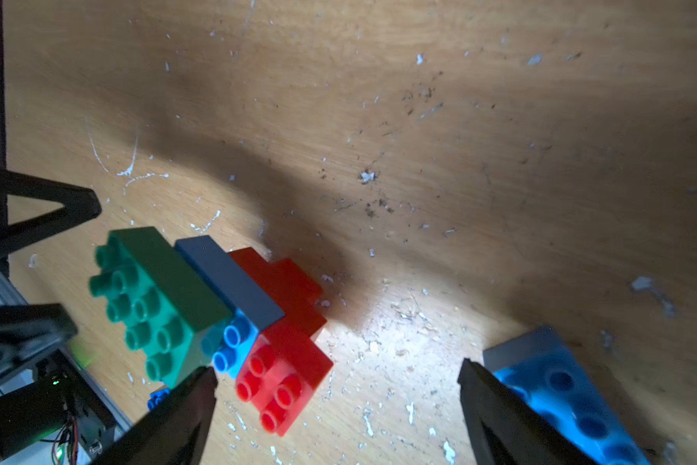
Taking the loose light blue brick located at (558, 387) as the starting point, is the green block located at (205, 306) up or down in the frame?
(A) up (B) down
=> A
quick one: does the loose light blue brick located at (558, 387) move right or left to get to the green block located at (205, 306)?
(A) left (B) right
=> A
